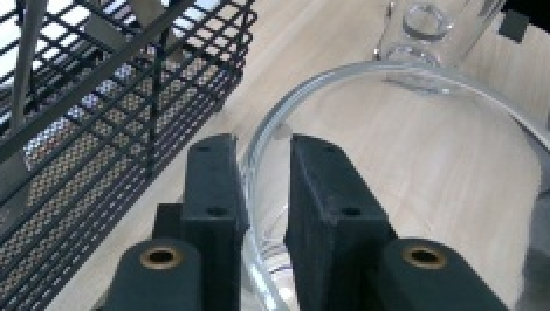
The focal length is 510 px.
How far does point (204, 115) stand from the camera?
11.35 inches

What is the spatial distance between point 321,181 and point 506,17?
1.444 ft

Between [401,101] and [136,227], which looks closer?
[401,101]

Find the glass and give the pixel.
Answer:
(455, 155)

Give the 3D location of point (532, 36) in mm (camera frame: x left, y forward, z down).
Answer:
(-222, 463, -104)

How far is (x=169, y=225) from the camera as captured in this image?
3.37 inches

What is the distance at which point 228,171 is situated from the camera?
9.4cm

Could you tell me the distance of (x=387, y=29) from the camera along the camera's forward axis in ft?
1.216

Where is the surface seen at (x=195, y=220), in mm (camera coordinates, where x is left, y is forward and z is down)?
(12, 78, 10)

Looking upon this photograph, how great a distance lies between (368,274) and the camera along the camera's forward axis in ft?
0.260

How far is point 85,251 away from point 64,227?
0.021m

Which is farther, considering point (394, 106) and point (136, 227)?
point (136, 227)

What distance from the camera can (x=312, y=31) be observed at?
401 mm

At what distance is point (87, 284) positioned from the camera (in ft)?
0.768

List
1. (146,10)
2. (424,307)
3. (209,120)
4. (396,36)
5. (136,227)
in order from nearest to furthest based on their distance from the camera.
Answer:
(424,307) < (146,10) < (136,227) < (209,120) < (396,36)

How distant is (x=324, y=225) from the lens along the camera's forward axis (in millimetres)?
80

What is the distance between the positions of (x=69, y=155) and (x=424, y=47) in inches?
9.37

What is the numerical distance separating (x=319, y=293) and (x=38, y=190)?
0.212m

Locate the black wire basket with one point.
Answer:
(87, 80)
